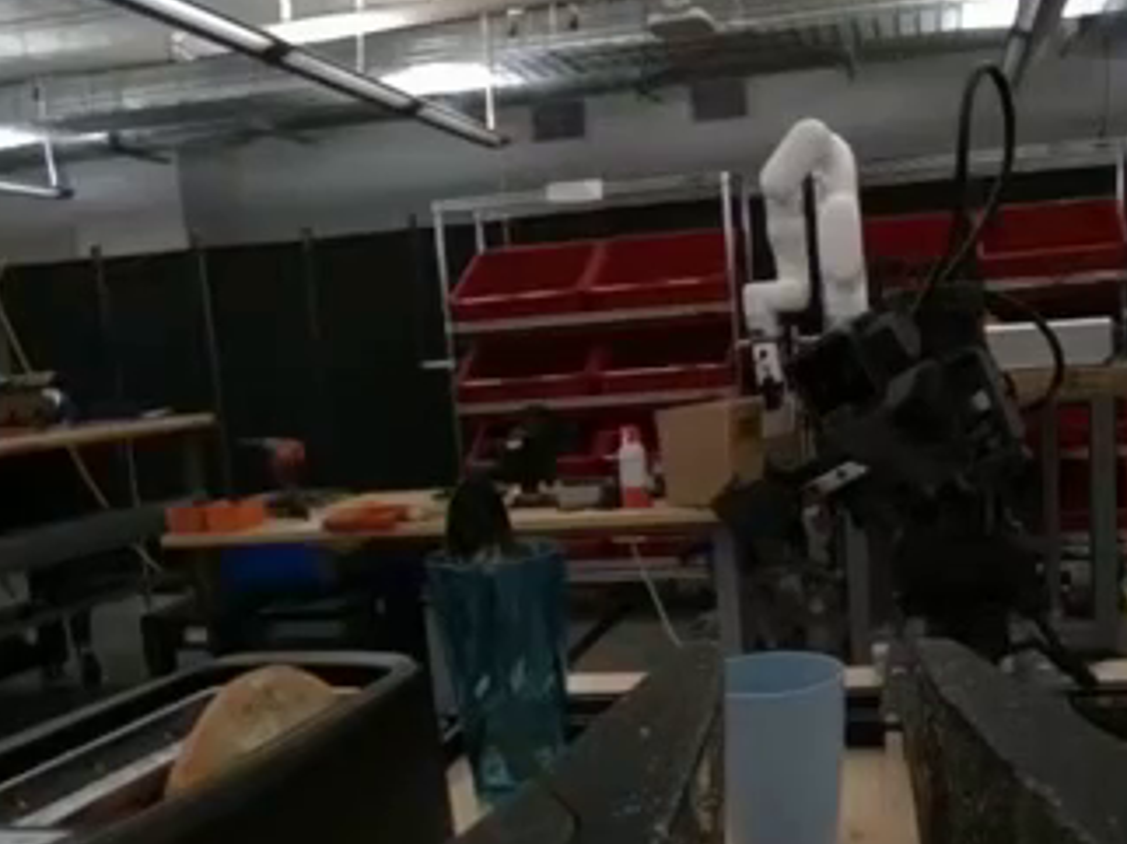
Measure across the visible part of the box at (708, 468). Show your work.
Real size ≈ 23.2 cm
Endpoints: (708, 404), (708, 506)
Size in pixels = 506 - 404 = 102 px
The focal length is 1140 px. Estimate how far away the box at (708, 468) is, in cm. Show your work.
Distance = focal length × real size / size in pixels = 1140 × 23.2 / 102 = 259.3 cm
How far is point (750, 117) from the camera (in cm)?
490.4
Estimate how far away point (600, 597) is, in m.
4.570
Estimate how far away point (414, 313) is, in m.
3.709
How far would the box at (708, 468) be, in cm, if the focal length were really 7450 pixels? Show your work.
Distance = focal length × real size / size in pixels = 7450 × 23.2 / 102 = 1694.5 cm
